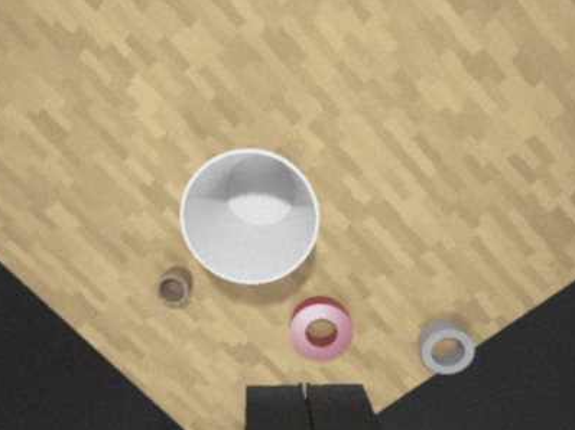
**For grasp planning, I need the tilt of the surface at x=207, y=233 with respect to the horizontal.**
approx. 83°

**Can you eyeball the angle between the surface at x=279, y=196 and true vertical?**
approx. 90°

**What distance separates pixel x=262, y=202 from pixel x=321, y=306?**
approx. 11.5 centimetres

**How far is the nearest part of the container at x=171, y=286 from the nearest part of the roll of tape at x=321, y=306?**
approx. 10.5 centimetres

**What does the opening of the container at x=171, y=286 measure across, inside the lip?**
approx. 2.5 centimetres

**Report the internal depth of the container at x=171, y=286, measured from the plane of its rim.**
approx. 2.0 centimetres

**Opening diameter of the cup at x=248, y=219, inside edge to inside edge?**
approx. 9.4 centimetres

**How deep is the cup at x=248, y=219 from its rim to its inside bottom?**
approx. 10.2 centimetres

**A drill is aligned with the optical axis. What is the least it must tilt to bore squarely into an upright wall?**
approx. 75°

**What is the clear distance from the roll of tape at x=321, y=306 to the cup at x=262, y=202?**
approx. 8.3 centimetres

